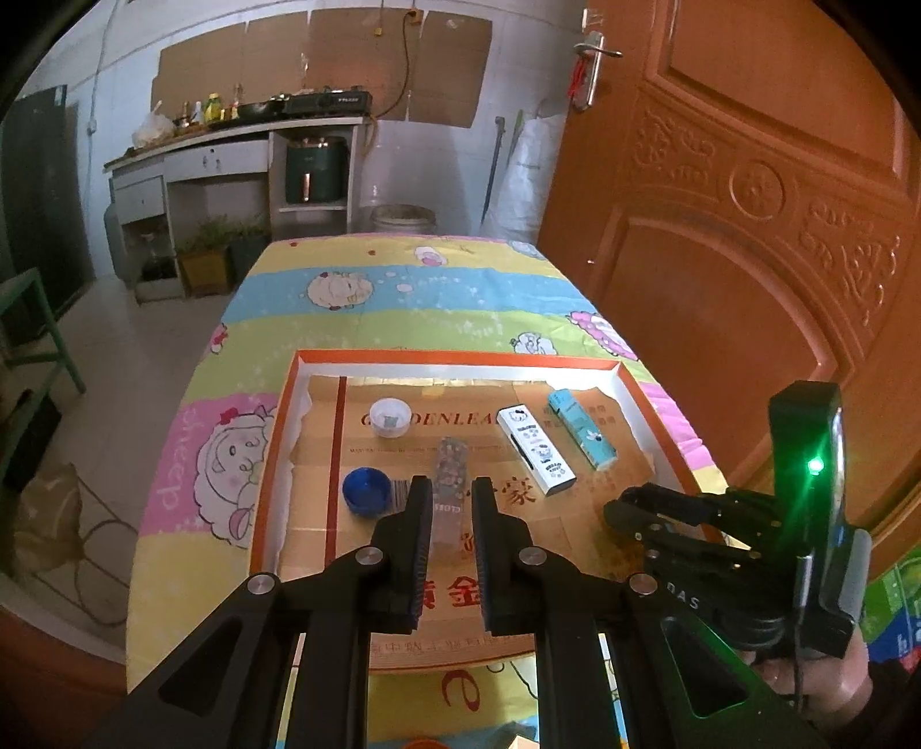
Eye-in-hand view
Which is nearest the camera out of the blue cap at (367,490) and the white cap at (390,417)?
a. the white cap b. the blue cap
b
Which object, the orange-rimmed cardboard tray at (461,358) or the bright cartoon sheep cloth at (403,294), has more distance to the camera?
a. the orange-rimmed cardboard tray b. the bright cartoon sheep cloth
b
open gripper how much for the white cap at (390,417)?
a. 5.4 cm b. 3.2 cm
b
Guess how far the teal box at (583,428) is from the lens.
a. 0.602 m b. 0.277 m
b
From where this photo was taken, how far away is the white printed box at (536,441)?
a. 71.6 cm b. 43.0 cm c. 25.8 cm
c
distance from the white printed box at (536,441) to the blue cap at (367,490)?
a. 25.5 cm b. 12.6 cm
b
